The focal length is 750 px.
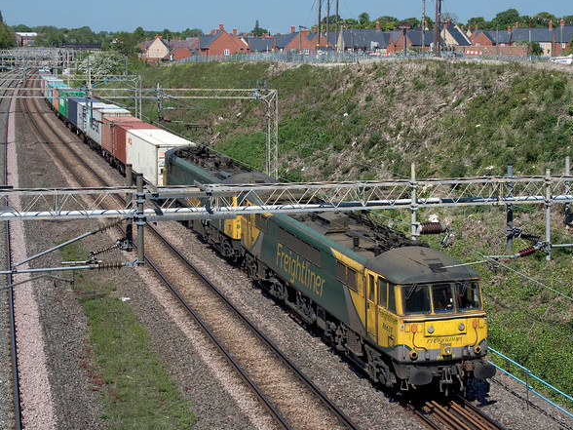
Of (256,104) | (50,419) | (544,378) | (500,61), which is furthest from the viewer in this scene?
(256,104)

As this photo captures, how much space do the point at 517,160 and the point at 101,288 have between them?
662 inches

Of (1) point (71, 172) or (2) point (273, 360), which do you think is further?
(1) point (71, 172)

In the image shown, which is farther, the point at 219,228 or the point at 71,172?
the point at 71,172

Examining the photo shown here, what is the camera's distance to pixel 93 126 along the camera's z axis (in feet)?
166

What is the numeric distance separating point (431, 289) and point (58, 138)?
47.4 m

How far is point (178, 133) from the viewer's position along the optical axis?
6001 centimetres

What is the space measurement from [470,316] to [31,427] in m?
9.27

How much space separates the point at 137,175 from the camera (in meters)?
13.7

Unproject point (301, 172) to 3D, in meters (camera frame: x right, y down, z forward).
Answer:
(0.86, -2.43, 42.60)

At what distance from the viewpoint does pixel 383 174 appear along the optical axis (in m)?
36.4

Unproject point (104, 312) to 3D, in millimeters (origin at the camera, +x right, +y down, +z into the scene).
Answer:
(-5375, 2883, 22340)

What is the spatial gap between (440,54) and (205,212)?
36173mm

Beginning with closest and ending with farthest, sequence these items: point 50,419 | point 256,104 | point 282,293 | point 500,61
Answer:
point 50,419, point 282,293, point 500,61, point 256,104

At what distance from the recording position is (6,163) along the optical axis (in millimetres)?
45722

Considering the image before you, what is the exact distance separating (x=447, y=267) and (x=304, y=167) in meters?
27.6

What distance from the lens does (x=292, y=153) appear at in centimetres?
4578

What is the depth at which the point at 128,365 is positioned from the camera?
731 inches

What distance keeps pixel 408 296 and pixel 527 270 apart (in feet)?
31.6

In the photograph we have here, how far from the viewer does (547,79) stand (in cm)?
3404

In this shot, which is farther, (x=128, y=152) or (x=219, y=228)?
(x=128, y=152)

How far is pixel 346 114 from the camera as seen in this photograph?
4561cm

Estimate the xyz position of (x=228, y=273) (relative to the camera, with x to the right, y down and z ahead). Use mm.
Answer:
(-2039, 2058, 26509)
